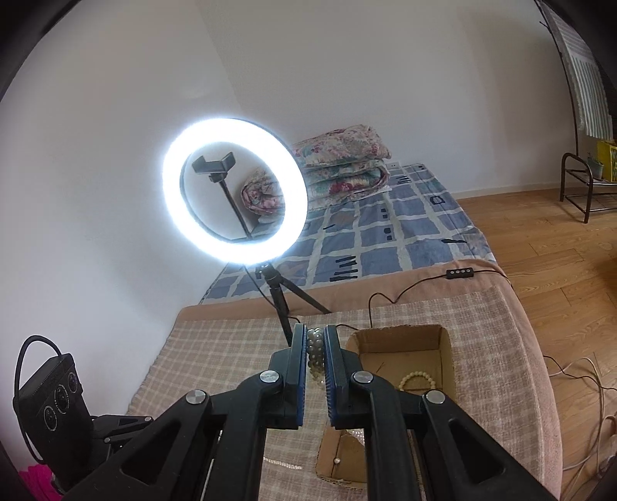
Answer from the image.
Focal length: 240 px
> I'd like to know which is nearer the camera: the spot at x=255, y=136 or the spot at x=333, y=170. Answer in JSON.
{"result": "spot at x=255, y=136"}
> Estimate the distance from the camera to the spot at x=246, y=185. [m] Answer in JSON.
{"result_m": 1.083}
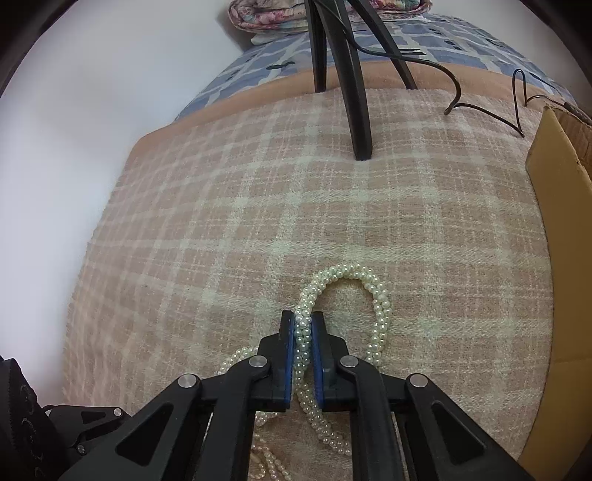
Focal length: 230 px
> I'd like to know which is nearer the camera: the spot at x=387, y=312 or the spot at x=362, y=70. Answer in JSON.
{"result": "spot at x=387, y=312"}
> Estimate the distance from the camera to the spot at x=446, y=151. [m] Answer in JSON.
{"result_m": 0.126}
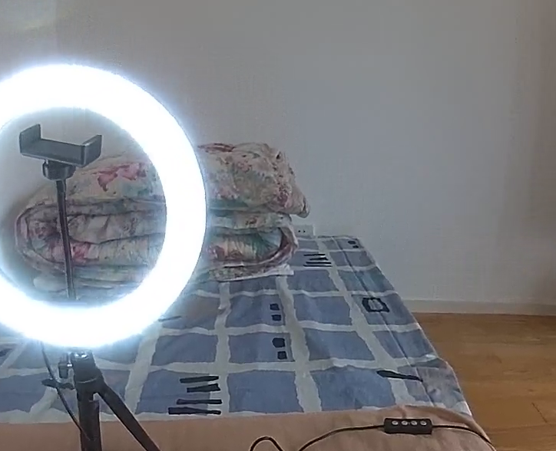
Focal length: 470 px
> I'd like to know which is nearer the camera: the spot at x=263, y=166 or the spot at x=543, y=108. Answer in JSON.
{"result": "spot at x=263, y=166"}
> Estimate the distance from the camera to the spot at x=268, y=403. [m] Answer in JSON.
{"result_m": 0.676}
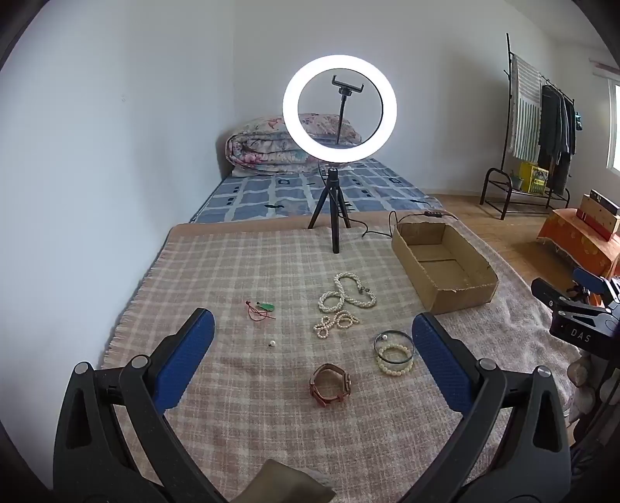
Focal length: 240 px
> I'd like to know which is nearer the camera: the spot at x=350, y=255 or the spot at x=270, y=95. Answer in JSON.
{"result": "spot at x=350, y=255"}
> Estimate the distance from the camera to the spot at x=482, y=348. [m] Answer in JSON.
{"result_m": 0.307}
